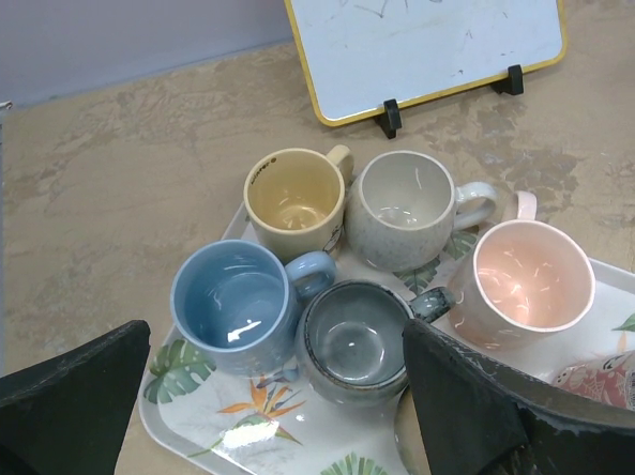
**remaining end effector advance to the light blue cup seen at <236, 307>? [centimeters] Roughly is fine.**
The light blue cup seen at <236, 307> is 15 centimeters ahead.

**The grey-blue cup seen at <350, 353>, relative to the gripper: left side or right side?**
Right.

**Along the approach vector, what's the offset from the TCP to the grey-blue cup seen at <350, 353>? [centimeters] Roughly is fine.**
I'd say 10 centimeters.

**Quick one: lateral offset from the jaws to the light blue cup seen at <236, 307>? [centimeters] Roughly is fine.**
Just about 5 centimeters left.

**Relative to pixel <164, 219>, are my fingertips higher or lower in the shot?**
In the shot, the fingertips appear lower than pixel <164, 219>.

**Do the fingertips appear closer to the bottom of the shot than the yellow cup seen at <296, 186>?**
Yes.

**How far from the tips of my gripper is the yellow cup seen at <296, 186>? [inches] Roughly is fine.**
About 10 inches straight-line.

